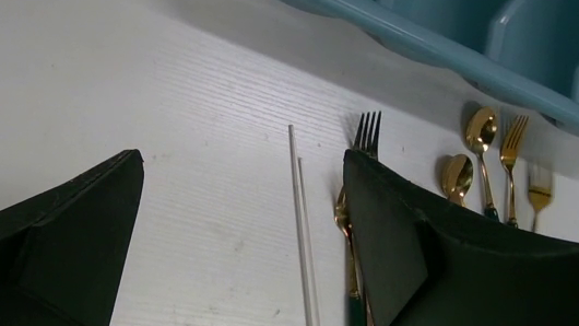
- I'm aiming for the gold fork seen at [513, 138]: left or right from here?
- Right for the gold fork seen at [513, 138].
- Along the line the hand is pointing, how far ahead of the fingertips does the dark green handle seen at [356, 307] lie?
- Around 1.8 centimetres to go.
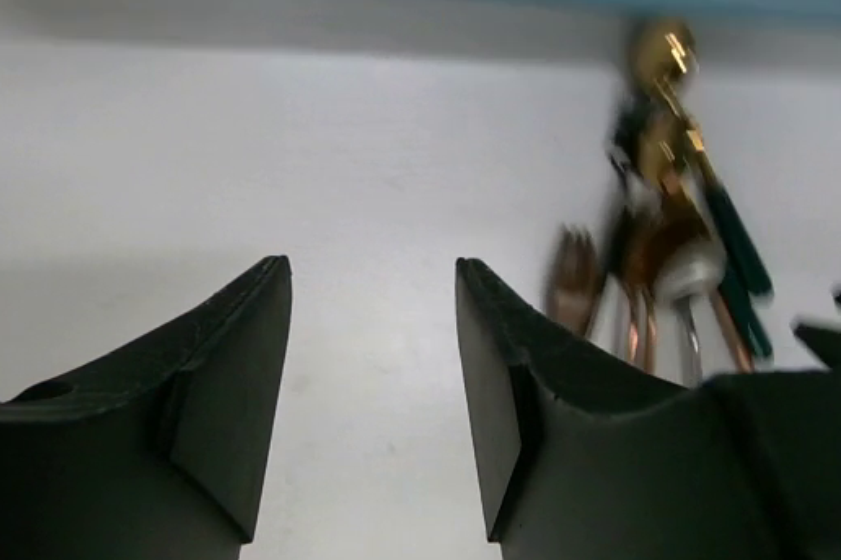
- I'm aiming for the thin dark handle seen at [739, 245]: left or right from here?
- Right for the thin dark handle seen at [739, 245].
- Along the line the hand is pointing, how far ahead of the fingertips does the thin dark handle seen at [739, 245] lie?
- Around 13.2 centimetres to go.
